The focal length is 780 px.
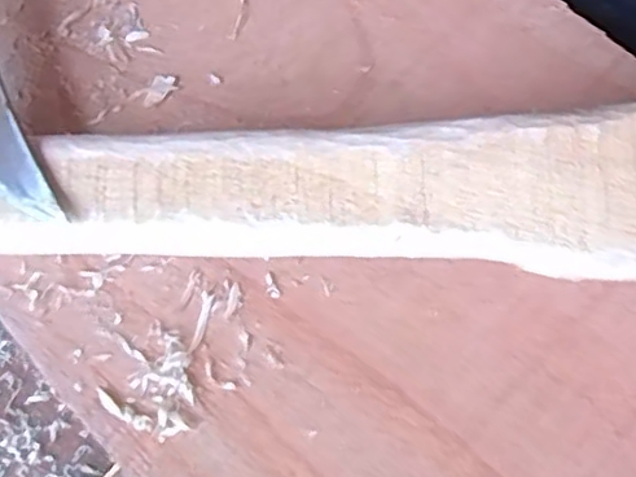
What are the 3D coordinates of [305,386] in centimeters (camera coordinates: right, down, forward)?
(-0.5, 4.2, 23.1)

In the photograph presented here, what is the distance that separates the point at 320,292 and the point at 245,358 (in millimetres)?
30

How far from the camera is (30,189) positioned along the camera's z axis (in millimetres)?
223

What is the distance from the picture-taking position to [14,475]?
0.43 metres

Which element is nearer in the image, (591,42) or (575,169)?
(575,169)

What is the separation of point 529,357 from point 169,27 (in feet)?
0.52

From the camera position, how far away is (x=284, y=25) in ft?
0.86

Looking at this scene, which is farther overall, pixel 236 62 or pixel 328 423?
pixel 236 62

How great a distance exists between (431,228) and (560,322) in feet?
0.17

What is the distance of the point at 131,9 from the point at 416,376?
154 millimetres

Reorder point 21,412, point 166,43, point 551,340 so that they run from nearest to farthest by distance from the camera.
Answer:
point 551,340 < point 166,43 < point 21,412

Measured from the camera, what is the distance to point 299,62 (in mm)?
259

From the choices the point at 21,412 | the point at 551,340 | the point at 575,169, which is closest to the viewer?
the point at 575,169

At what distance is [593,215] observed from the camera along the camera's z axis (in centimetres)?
21.2

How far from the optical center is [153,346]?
0.23 metres

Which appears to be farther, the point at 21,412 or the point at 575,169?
the point at 21,412

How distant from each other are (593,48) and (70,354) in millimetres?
193

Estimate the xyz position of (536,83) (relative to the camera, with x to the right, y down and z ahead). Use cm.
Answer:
(7.0, -5.1, 25.8)

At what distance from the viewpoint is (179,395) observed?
0.749 ft

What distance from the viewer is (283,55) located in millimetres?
260

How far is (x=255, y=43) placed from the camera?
0.26 meters

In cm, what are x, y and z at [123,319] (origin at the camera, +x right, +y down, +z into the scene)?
(-5.9, 2.4, 23.5)

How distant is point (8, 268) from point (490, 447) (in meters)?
0.15
